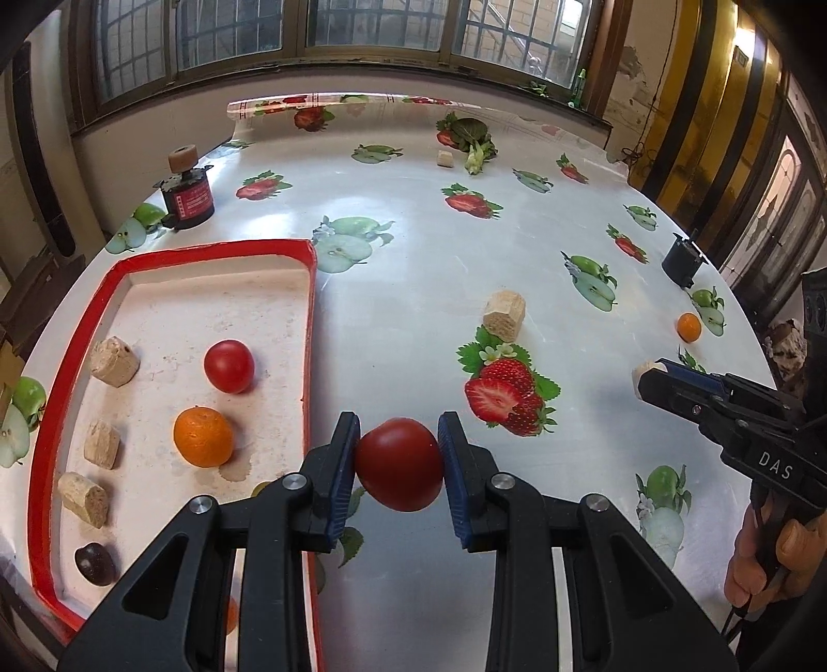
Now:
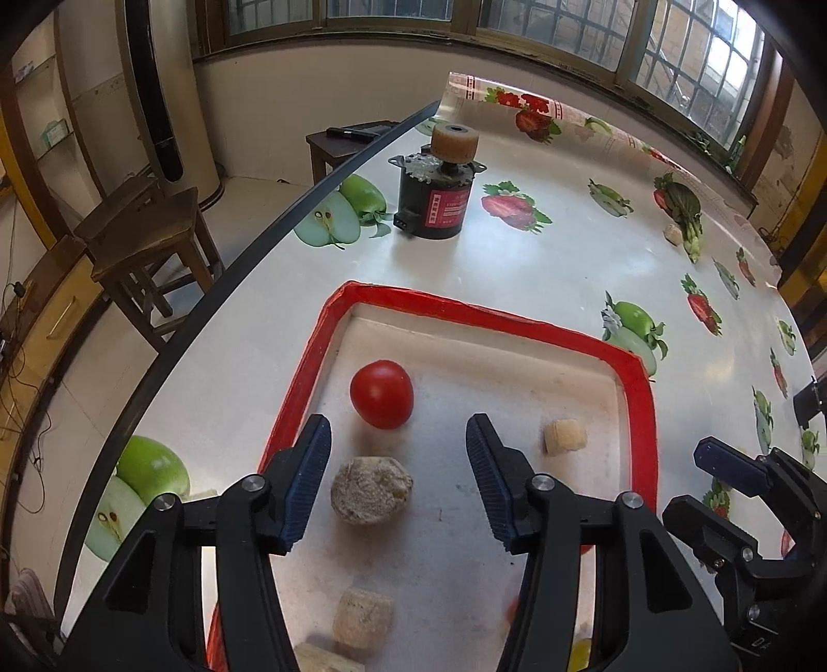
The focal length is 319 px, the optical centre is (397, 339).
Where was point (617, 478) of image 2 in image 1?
[300, 337]
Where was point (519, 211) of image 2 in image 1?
[265, 188]
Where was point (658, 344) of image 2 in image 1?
[379, 236]
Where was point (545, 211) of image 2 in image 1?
[290, 180]
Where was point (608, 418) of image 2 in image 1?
[295, 295]
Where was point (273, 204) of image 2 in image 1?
hidden
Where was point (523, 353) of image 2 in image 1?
[222, 271]
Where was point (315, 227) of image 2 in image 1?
[117, 243]
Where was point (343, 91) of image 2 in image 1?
[198, 138]
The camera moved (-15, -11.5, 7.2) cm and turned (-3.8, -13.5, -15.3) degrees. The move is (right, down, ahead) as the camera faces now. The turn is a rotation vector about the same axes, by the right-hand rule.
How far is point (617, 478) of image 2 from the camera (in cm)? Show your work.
Same point in image 1: (300, 337)
Lens distortion: too large to triangulate
Depth ≈ 15.2 cm
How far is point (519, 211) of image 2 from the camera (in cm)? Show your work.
Same point in image 1: (265, 188)
Lens distortion: too large to triangulate
Depth ≈ 28.9 cm
